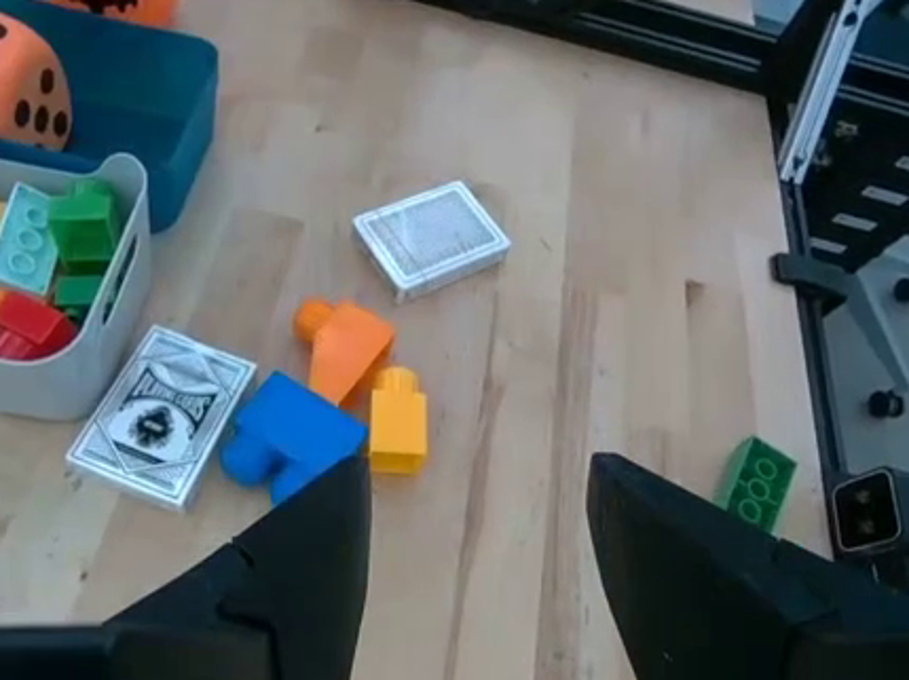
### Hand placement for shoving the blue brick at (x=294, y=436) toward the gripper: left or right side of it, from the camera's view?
Left.

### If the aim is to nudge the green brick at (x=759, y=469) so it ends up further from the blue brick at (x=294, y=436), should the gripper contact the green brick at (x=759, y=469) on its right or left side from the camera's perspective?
Left.

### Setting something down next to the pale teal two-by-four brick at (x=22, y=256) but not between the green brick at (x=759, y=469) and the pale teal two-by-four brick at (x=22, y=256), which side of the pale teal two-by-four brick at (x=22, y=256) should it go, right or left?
Left.

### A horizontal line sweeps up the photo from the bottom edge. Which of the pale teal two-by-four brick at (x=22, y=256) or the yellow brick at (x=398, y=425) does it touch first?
The yellow brick.

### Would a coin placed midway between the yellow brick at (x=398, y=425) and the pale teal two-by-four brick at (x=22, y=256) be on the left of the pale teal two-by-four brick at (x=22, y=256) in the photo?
No.

